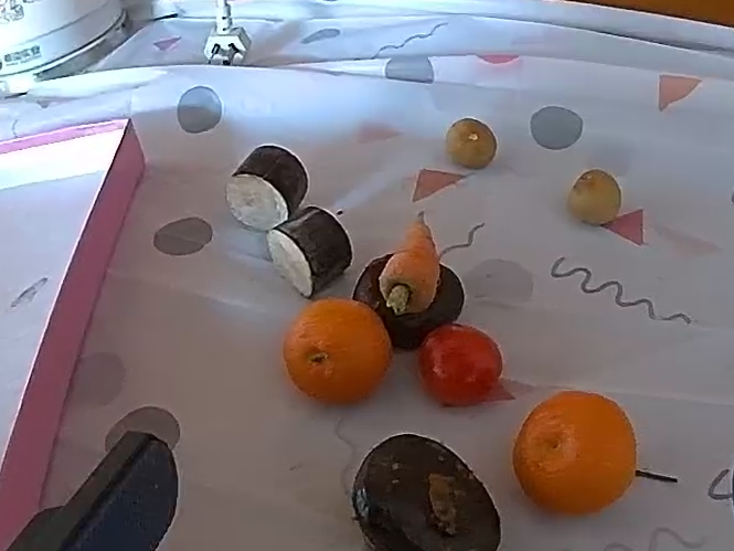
[request] With the gripper opened to 4 in, will the small orange located at (575, 453) fit between the fingers?
[reply] yes
[request] Which of these two is further from the camera: the carrot, the small brown fruit located at (593, 198)?
[reply] It's the small brown fruit.
